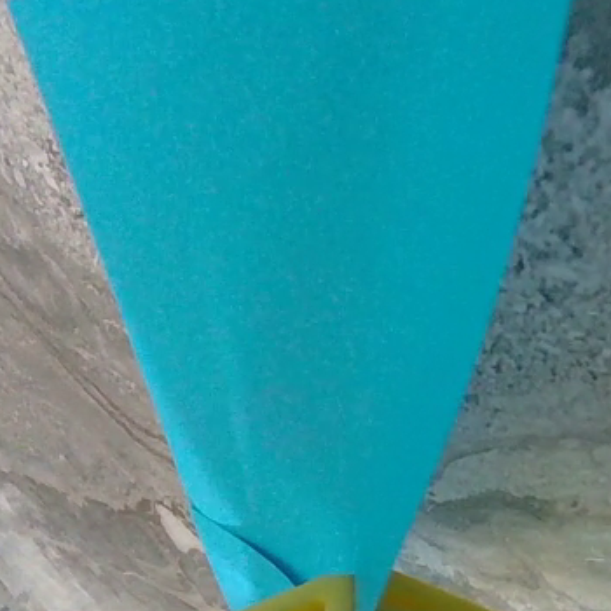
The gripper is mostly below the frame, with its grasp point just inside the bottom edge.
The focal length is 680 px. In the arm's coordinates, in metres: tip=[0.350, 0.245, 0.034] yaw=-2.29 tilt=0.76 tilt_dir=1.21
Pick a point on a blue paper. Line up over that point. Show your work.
Blue paper: at (297, 112)
Where the gripper would land: (432, 524)
Offset right in the picture ≈ -0.019 m
Offset up in the picture ≈ 0.060 m
Picture right, in the arm's axes = (cos(yaw), sin(yaw)) = (cos(-2.29), sin(-2.29)) = (-0.659, -0.752)
Picture up, in the arm's axes = (-sin(yaw), cos(yaw)) = (0.752, -0.659)
Move = offset right · picture right + offset up · picture up = -0.019 · (-0.659, -0.752) + 0.060 · (0.752, -0.659) = (0.058, -0.025) m
Goal = tip + move = (0.350, 0.245) + (0.058, -0.025) = (0.408, 0.220) m
Length of the move = √(0.058² + (-0.025)²) = 0.063 m
Lined up already (within 0.02 m)? 0.063 ≥ 0.02, so no
